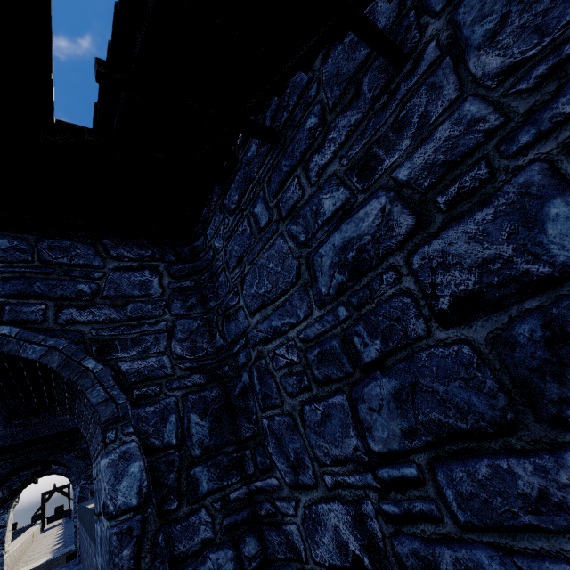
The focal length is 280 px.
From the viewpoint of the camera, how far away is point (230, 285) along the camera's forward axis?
4.21 m

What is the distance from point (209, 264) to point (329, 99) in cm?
305

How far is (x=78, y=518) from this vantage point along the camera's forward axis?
10758 millimetres

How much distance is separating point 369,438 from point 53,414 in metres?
14.3

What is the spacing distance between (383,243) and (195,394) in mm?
3260

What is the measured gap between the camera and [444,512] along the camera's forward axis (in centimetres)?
186

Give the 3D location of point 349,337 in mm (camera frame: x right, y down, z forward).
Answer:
(558, 458, 2465)

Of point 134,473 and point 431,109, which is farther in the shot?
point 134,473

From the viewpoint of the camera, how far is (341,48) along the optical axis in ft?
8.19

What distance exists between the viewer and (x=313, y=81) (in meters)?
2.78

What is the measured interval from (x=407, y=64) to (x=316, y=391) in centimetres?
278

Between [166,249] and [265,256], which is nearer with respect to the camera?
[265,256]

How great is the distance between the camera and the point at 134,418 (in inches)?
136

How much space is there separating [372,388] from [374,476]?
2.32 feet

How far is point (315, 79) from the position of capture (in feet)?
9.04

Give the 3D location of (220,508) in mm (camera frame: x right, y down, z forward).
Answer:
(-781, 2711, 3449)

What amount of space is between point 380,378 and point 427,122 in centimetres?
187

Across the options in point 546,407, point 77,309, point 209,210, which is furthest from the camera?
point 209,210

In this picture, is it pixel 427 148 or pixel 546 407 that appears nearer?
pixel 546 407

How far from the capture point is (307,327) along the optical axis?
2.89m

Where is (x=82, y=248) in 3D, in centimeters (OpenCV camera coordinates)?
(-298, -53, 420)

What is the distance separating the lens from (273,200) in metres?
3.32

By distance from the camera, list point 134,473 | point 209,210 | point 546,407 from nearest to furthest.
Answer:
point 546,407, point 134,473, point 209,210
